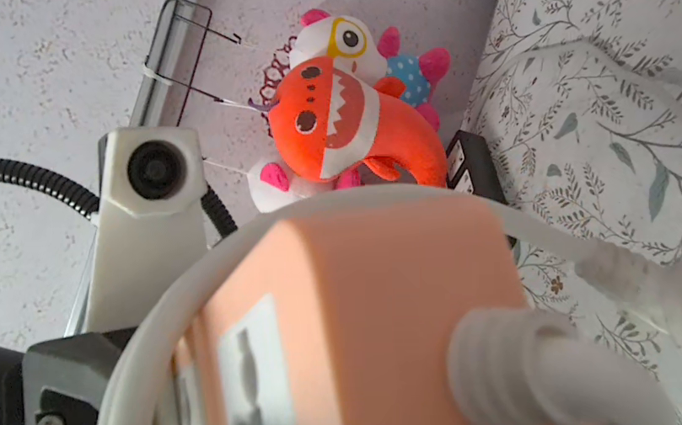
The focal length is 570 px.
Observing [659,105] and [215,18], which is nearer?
[659,105]

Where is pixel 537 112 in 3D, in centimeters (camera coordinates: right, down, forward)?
(19.7, -9.4, 54.3)

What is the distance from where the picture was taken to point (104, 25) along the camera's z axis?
2.206 ft

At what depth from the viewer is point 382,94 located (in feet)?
1.984

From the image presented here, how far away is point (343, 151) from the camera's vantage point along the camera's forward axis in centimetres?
58.9

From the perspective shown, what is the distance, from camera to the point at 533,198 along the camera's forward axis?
1.697 feet

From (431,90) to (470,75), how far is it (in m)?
0.074

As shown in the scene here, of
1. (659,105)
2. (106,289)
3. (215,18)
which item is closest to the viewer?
(106,289)

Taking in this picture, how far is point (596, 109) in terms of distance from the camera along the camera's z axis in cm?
46.0

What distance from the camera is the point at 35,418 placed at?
0.594 feet

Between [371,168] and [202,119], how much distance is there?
22.0 centimetres

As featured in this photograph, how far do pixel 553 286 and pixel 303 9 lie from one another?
45.8 centimetres

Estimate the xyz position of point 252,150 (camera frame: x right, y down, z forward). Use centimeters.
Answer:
(-10.6, -7.4, 70.3)

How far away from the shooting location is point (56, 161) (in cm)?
68.6

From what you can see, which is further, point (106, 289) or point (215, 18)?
point (215, 18)

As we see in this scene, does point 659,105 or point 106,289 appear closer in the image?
point 106,289

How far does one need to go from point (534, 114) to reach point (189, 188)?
0.416 meters

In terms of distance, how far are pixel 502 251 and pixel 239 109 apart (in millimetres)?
647

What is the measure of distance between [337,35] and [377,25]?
10.1 centimetres

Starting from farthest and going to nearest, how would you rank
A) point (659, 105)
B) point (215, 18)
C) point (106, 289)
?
1. point (215, 18)
2. point (659, 105)
3. point (106, 289)

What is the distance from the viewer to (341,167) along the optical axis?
60.2 cm

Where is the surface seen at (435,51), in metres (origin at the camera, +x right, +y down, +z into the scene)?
(0.123, -0.194, 0.705)

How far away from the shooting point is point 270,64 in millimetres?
719
